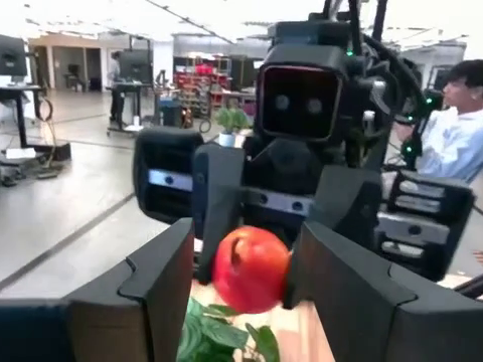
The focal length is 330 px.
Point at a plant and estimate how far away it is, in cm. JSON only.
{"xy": [231, 117], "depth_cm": 185.1}
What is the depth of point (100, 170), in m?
4.150
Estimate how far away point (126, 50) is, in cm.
510.7
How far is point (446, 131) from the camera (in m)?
1.329
